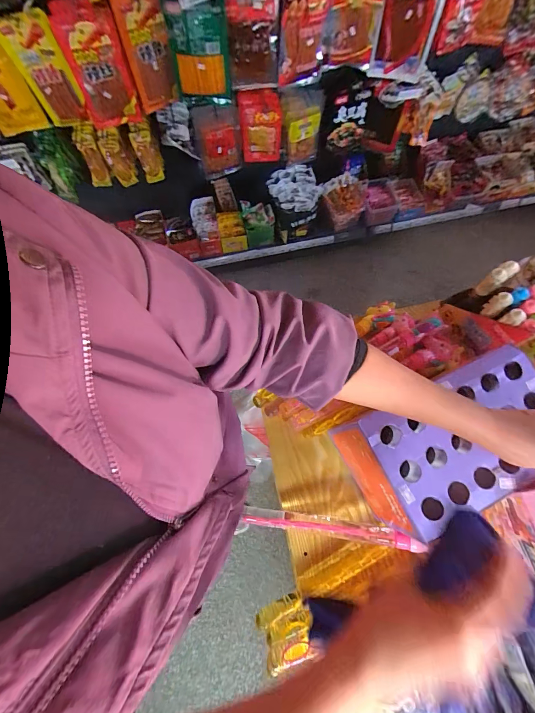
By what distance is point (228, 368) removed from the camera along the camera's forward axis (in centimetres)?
30.5

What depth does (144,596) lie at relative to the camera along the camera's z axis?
0.623 ft

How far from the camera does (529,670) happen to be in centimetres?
40.8

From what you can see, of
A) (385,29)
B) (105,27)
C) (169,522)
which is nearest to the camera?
(169,522)

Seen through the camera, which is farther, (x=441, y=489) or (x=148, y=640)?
(x=441, y=489)

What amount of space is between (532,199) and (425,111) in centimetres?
86.6

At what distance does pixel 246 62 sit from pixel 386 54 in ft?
1.576

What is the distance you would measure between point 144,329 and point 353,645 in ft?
0.949

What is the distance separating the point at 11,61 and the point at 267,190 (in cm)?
97.0

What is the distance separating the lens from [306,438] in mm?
593

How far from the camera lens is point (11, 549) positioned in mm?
161

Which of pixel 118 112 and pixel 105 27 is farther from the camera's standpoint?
pixel 118 112

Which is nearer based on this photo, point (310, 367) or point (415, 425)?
point (310, 367)

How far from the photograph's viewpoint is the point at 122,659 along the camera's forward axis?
0.547 feet

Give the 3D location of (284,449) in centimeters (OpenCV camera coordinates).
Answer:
(2.9, 16.7, 59.4)

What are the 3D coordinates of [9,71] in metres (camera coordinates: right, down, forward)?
(-0.802, -0.884, 1.008)

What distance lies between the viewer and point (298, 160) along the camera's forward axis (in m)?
1.435

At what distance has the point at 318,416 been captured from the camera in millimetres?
590

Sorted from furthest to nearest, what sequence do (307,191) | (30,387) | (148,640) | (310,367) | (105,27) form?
(307,191)
(105,27)
(310,367)
(148,640)
(30,387)

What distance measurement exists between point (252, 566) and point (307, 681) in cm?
115.5

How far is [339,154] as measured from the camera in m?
1.460

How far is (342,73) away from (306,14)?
24.3cm

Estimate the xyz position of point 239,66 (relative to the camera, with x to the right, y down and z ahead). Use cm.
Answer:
(-9.3, -96.1, 109.8)
